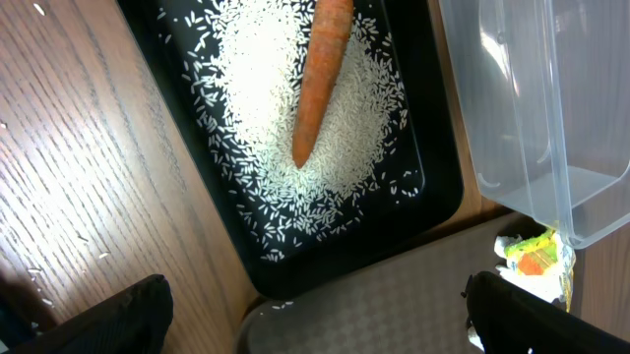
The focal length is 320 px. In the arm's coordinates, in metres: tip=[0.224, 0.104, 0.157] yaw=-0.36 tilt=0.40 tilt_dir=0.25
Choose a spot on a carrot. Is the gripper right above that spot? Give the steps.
Carrot: at (331, 28)
Going straight down, the gripper lands at: (247, 173)
Gap right in the image: about 0.056 m
Gap up in the image: about 0.103 m
Image right, in the arm's axes = (cos(yaw), sin(yaw)) = (cos(-0.36), sin(-0.36)) = (0.936, -0.352)
Image up, in the arm's axes = (-sin(yaw), cos(yaw)) = (0.352, 0.936)
Move = gap right * image right + gap up * image up = 0.056 * (0.936, -0.352) + 0.103 * (0.352, 0.936) = (0.089, 0.077) m
Target = tip + move = (0.224, 0.104) + (0.089, 0.077) = (0.313, 0.181) m
Length of the move = sqrt(0.089^2 + 0.077^2) = 0.118 m
Lined up (within 0.02 m)? 0.118 >= 0.02, so no
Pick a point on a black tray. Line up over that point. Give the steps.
Black tray: at (401, 216)
Going straight down, the gripper lands at: (247, 173)
Gap right in the image: about 0.137 m
Gap up in the image: about -0.048 m
Image right, in the arm's axes = (cos(yaw), sin(yaw)) = (cos(-0.36), sin(-0.36)) = (0.936, -0.352)
Image up, in the arm's axes = (-sin(yaw), cos(yaw)) = (0.352, 0.936)
Move = gap right * image right + gap up * image up = 0.137 * (0.936, -0.352) + (-0.048) * (0.352, 0.936) = (0.111, -0.093) m
Target = tip + move = (0.224, 0.104) + (0.111, -0.093) = (0.335, 0.011) m
Length of the move = sqrt(0.111^2 + (-0.093)^2) = 0.145 m
Already lined up (within 0.02 m)? 0.145 >= 0.02, so no
